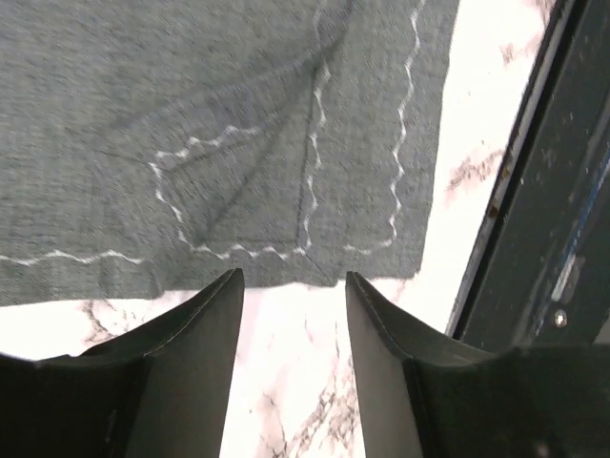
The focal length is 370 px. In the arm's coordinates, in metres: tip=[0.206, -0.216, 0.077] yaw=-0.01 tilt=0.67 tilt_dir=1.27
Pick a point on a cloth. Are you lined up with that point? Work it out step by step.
Cloth: pixel (189, 140)
Spot straight below the gripper: (273, 244)
Offset right in the image ~ -0.040 m
Offset up in the image ~ 0.055 m
Image right, in the arm's axes = (cos(yaw), sin(yaw)) = (cos(-0.01), sin(-0.01)) = (1.000, -0.010)
Image up, in the arm's axes = (-sin(yaw), cos(yaw)) = (0.010, 1.000)
Move = offset right * image right + offset up * image up = -0.040 * (1.000, -0.010) + 0.055 * (0.010, 1.000) = (-0.039, 0.055) m
New position = tip + move = (0.206, -0.216) + (-0.039, 0.055) = (0.167, -0.161) m
Distance to move = sqrt((-0.039)**2 + 0.055**2) = 0.067 m
Lined up (within 0.02 m)? 0.067 >= 0.02, so no
